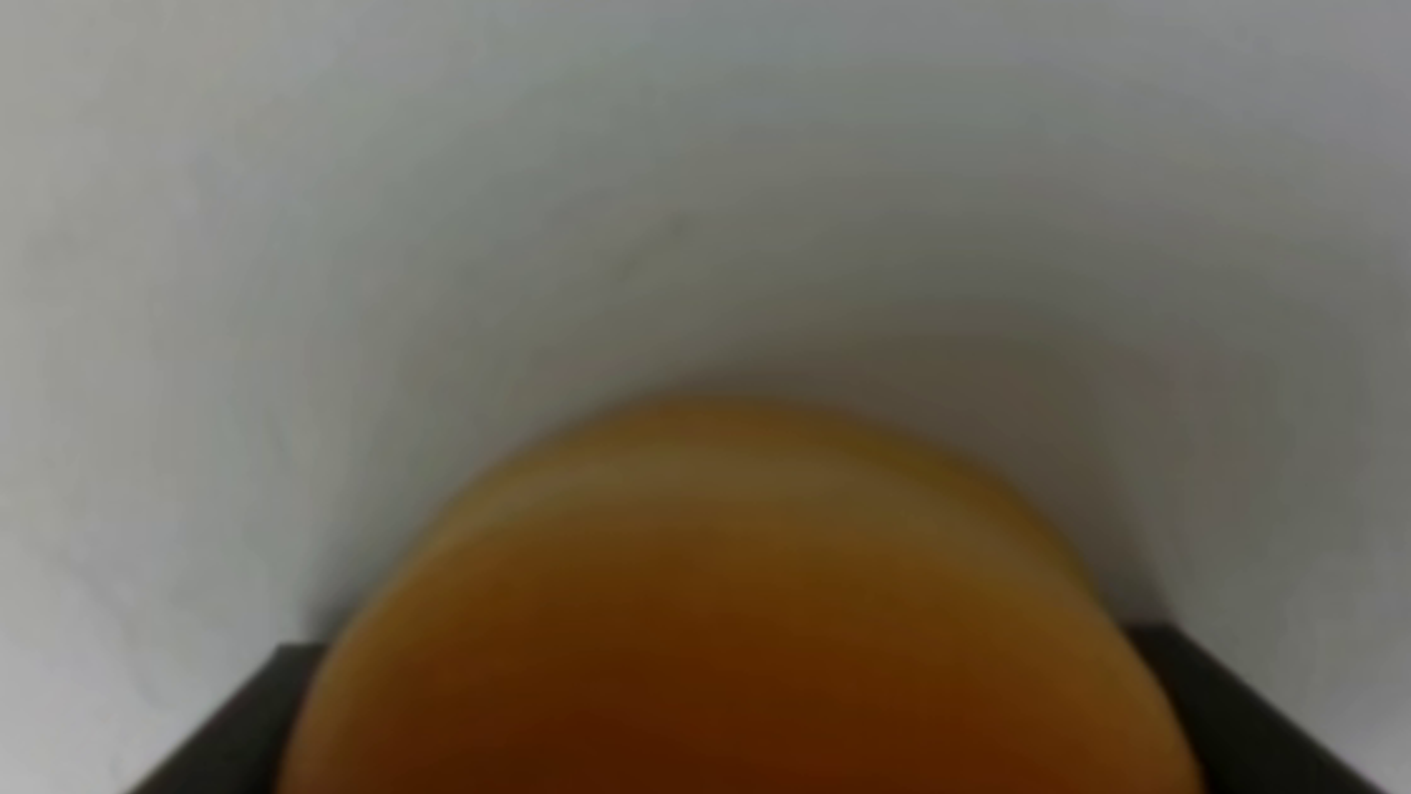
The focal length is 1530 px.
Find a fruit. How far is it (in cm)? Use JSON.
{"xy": [731, 727], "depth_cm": 8.8}
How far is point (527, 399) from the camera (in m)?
0.116
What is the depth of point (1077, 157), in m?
0.109
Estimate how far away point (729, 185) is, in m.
0.110
